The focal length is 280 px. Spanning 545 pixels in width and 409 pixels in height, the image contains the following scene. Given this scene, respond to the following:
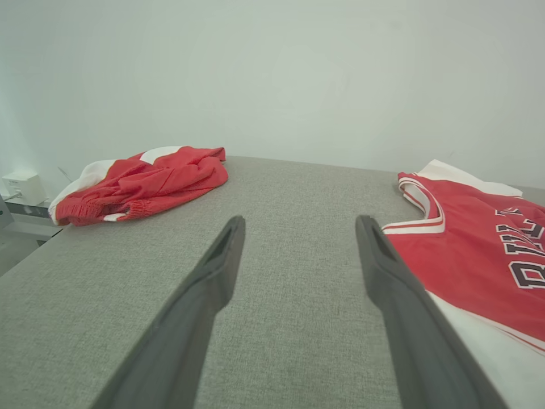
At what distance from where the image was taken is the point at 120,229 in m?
0.318

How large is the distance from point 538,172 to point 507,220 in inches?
18.94

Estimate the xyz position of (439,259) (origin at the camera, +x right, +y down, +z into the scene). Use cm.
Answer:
(15.6, 5.1, 23.7)

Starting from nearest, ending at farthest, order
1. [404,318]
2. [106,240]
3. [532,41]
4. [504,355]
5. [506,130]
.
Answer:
[404,318] < [504,355] < [106,240] < [532,41] < [506,130]

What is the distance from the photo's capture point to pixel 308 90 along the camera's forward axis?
0.599 metres

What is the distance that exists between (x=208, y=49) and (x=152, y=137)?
0.256 metres

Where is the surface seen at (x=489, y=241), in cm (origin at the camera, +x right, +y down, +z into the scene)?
(22.2, 3.8, 25.3)

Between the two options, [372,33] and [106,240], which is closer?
[106,240]

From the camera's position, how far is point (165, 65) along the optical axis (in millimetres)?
637

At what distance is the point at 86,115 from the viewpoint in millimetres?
724

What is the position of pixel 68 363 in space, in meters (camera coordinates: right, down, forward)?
(-0.143, 0.112, 0.193)

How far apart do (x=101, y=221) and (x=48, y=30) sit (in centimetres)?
61.8

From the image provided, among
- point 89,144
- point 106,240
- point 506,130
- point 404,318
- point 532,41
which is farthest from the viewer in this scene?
point 89,144

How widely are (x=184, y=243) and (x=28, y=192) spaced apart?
2.670 ft

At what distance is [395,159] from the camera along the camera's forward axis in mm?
627

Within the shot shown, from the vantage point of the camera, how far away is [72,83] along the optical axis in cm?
69.5

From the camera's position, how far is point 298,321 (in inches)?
8.29

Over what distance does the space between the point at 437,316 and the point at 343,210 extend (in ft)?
0.910

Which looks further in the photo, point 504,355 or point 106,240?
point 106,240

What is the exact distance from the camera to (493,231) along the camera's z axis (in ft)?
0.870

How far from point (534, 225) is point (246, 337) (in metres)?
0.329

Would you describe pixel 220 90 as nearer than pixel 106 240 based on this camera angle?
No

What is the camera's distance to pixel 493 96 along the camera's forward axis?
20.88 inches
